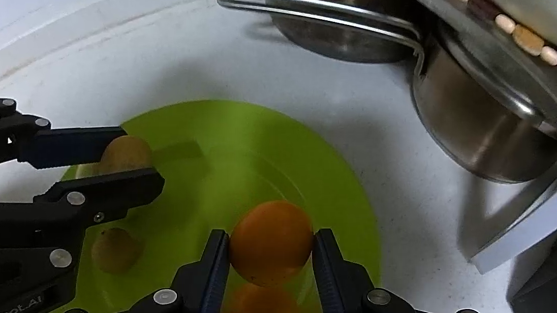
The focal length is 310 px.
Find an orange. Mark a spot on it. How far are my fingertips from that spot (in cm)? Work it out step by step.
Where the fingertips would meet: at (273, 238), depth ~ 12.9 cm
Orange: at (270, 243), depth ~ 10.9 cm
Ahead = object depth - fingertip depth = 10.9 - 12.9 = -2.0 cm
Right of the fingertips ~ -0.1 cm
Down from the fingertips ~ -0.4 cm
Straight-line distance = sqrt(ahead**2 + right**2 + down**2) = sqrt((-2.0)**2 + (-0.1)**2 + (-0.4)**2) = 2.0 cm
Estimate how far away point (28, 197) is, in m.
0.205
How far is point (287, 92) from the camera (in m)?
0.260
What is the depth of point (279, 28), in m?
0.311
